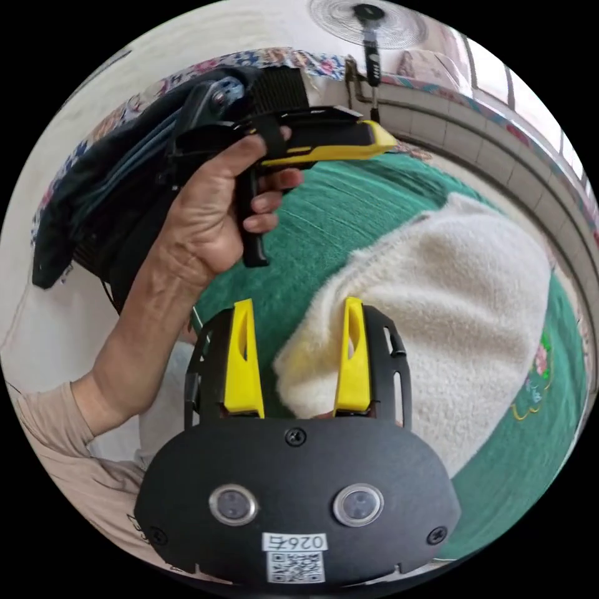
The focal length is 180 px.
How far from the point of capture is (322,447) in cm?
4.2

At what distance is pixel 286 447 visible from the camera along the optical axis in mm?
43
